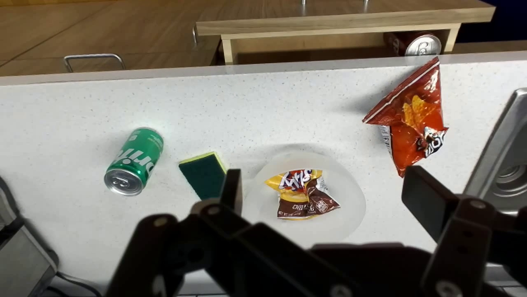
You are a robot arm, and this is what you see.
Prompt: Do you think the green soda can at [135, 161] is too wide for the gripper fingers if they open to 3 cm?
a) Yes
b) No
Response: a)

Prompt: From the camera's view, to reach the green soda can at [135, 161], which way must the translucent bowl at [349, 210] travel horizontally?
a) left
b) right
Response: a)

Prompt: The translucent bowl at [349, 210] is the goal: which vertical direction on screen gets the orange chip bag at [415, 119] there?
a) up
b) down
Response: b)

